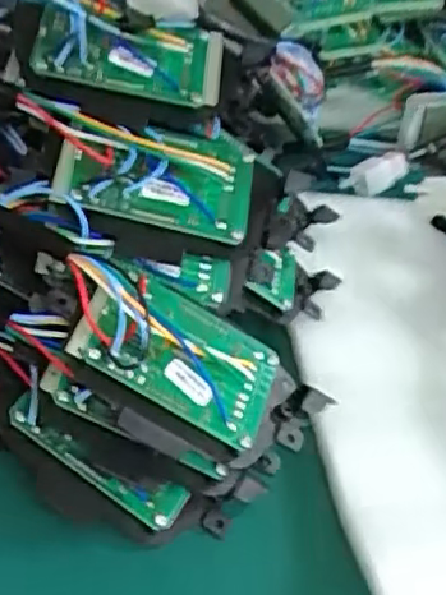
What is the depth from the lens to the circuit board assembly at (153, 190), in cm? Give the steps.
Edges: (61, 152), (251, 199)
True span across the line of sight ~ 8.4 cm
Span in pixels = sqrt((251 - 61)**2 + (199 - 152)**2) = 196 px
Focal length ~ 810 px
Distance = focal length * true span / span in pixels = 810 * 8.4 / 196 = 34.7 cm
